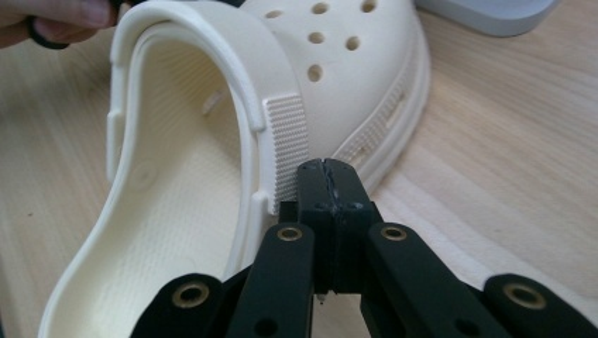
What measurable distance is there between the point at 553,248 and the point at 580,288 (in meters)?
0.017

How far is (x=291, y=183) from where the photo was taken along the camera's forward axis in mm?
101

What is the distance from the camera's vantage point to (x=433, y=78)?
0.599 ft

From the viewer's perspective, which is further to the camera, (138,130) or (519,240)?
(138,130)

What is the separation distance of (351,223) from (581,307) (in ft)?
0.391

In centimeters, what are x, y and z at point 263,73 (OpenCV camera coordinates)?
(-1.1, -2.9, 9.4)

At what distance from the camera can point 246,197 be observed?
0.102 m

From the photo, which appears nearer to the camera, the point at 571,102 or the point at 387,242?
the point at 387,242

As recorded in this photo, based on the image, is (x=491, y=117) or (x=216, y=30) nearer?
(x=216, y=30)

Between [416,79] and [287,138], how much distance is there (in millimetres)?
107

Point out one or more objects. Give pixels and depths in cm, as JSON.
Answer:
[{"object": "clog", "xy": [184, 211], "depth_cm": 18.4}]

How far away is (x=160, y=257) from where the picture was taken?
177mm

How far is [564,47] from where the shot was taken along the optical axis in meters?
0.170

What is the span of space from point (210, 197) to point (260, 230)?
3.63 inches

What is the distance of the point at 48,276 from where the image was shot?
196 millimetres

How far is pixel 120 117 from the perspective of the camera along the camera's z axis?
16.1 centimetres

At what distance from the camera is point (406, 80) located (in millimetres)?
157

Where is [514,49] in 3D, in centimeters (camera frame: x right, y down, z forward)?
(12.5, -6.9, 17.7)
